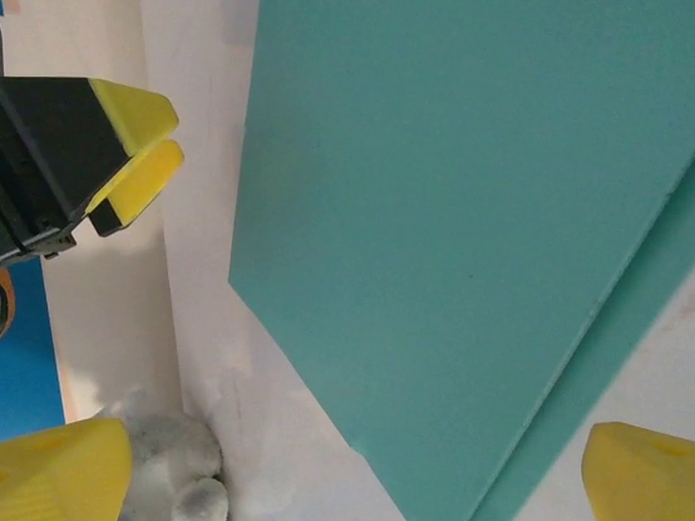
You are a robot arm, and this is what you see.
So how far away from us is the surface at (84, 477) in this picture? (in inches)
It's about 3.1 inches away.
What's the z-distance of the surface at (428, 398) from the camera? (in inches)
8.5 inches, roughly.
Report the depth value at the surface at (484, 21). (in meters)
Looks like 0.168 meters.
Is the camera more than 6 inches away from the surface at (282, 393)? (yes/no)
Yes
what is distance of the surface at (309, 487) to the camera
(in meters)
I'd estimate 0.335 meters.
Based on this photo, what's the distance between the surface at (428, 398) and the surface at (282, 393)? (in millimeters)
~162 millimeters
